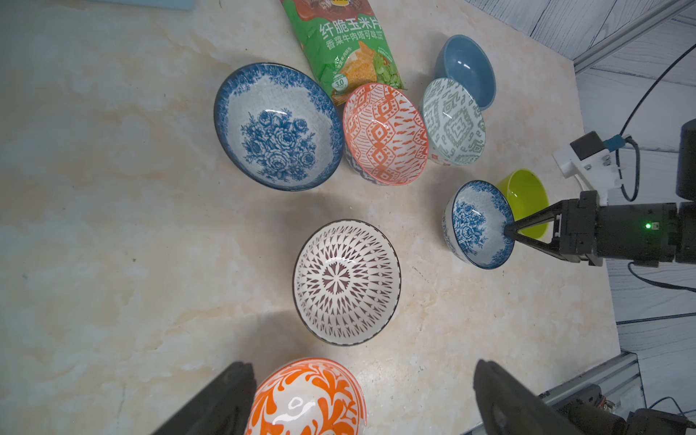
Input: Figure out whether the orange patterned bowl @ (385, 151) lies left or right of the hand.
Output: Right, I think.
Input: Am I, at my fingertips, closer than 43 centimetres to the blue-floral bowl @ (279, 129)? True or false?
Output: true
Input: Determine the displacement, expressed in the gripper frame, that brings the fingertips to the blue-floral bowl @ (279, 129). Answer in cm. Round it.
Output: It's 9 centimetres to the left, 5 centimetres up and 24 centimetres forward.
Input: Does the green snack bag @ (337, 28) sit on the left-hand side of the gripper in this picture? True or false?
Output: true
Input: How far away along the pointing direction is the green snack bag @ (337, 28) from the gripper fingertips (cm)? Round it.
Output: 30 centimetres from the fingertips.
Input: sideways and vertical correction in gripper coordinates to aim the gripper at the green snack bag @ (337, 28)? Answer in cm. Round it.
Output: Aligning the claw with the green snack bag @ (337, 28) in the gripper's frame takes 2 centimetres to the left and 15 centimetres up.
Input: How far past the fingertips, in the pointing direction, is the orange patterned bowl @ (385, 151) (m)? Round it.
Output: That'd be 0.27 metres.
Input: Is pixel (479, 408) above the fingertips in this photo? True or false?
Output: False.
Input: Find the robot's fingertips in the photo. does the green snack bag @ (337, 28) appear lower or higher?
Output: The green snack bag @ (337, 28) is higher in the photo.
